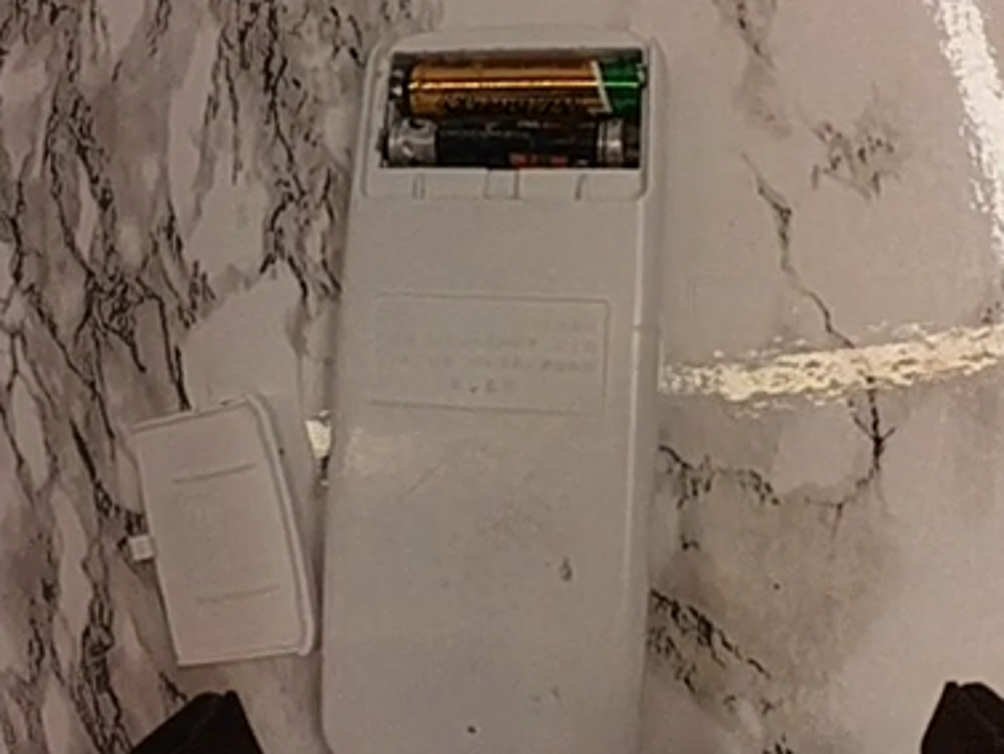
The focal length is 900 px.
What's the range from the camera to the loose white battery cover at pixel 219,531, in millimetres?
About 158 millimetres.
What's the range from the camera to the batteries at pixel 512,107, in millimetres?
About 153 millimetres.
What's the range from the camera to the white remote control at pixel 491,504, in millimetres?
About 138 millimetres.
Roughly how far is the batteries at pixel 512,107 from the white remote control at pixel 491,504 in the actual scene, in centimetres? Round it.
About 7 centimetres.
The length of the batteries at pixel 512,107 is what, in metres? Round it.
About 0.05 metres.
